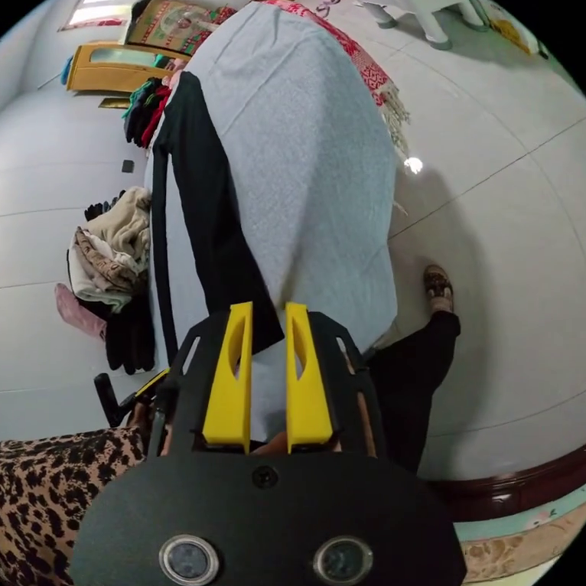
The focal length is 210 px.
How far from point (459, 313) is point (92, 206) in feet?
6.283

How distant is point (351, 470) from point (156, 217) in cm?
81.5

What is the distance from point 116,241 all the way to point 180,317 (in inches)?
21.26

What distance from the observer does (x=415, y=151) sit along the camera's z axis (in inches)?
32.50

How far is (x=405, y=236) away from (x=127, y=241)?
1209 millimetres

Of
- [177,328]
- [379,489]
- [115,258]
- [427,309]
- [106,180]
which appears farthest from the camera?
[106,180]

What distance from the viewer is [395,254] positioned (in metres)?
0.969

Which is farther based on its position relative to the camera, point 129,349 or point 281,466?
point 129,349

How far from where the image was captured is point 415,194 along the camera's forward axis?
2.876 feet

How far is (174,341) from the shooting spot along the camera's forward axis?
0.528 metres

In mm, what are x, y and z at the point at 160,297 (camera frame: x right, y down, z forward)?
(-424, 5, 598)

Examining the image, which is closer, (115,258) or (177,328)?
(177,328)

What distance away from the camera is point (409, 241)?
92.0 centimetres

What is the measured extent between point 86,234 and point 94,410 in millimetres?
896

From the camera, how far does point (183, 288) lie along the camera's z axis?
436mm

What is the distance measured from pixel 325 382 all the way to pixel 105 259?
915mm

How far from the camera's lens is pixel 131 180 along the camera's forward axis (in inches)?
53.41

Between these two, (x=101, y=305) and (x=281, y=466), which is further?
(x=101, y=305)

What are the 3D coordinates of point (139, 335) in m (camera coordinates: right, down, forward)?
(-0.614, 0.159, 0.698)

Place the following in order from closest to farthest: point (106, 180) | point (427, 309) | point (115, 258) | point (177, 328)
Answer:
1. point (177, 328)
2. point (115, 258)
3. point (427, 309)
4. point (106, 180)

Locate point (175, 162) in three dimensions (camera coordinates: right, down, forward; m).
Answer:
(-0.296, -0.356, 0.453)

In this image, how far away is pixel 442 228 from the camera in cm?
81.8

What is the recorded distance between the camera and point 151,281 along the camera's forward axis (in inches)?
28.63
